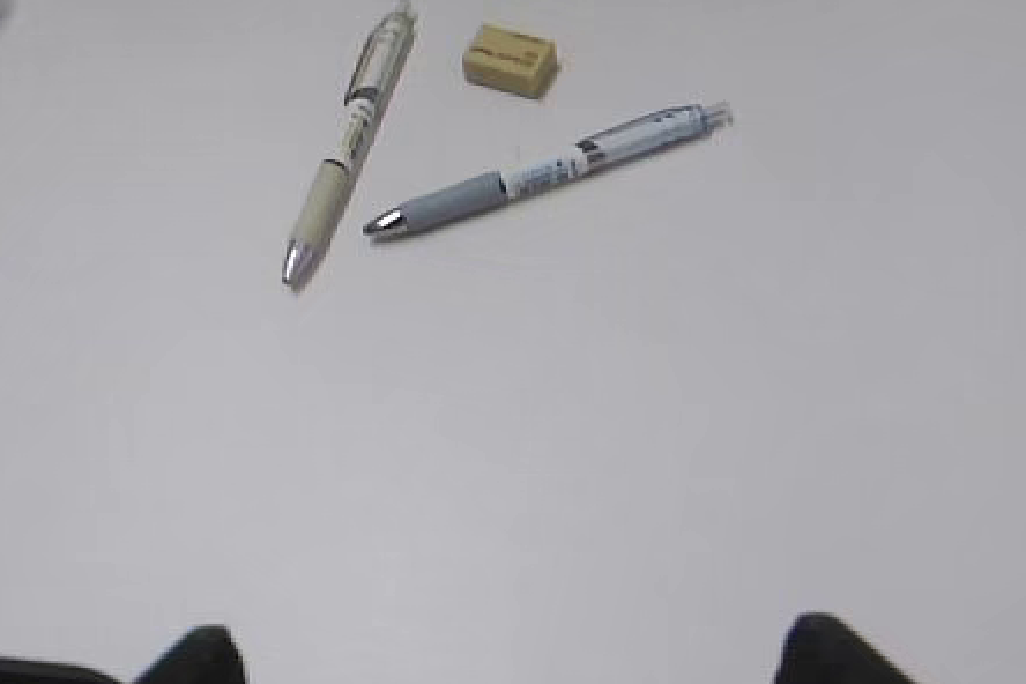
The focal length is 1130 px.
Distance of the white pen @ (666, 128) relative to the yellow eraser block @ (502, 58)? I need it in mm. Digits only.

72

Would you mind estimating how wide the yellow eraser block is? I need it in mm. Digits only.

23

what length is the yellow eraser block
I need it in mm. Digits only.

35

what depth is the yellow eraser block at
I need it in mm. Digits only.

440

Find the distance between the white pen @ (666, 128) and the camera. I need it in mm. Digits only.

421

